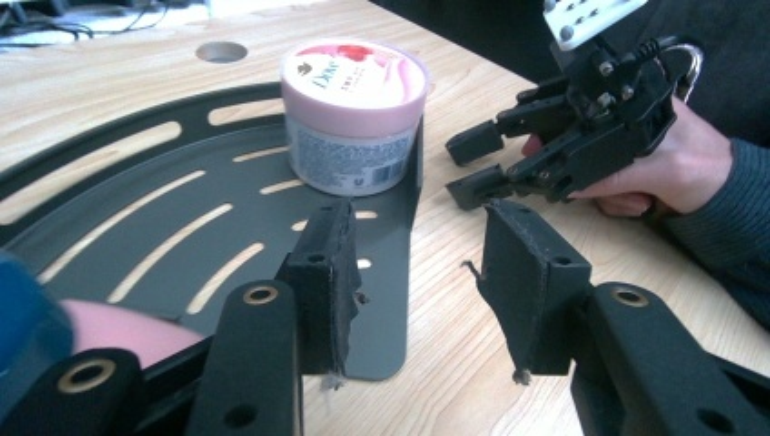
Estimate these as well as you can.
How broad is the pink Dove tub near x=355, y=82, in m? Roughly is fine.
roughly 0.08m
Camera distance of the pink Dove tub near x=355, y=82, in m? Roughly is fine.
Around 0.24m.
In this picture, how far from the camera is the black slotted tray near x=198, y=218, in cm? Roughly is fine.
Around 25cm.
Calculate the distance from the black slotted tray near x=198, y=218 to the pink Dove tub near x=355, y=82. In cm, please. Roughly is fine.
13cm
